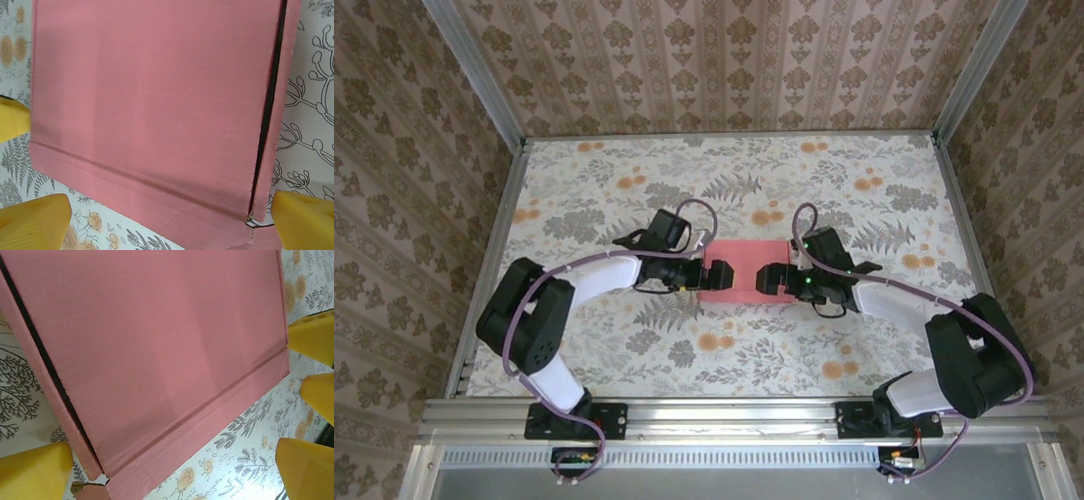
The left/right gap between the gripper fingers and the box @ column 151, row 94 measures 10 millimeters left.
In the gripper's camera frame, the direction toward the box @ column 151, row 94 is up.
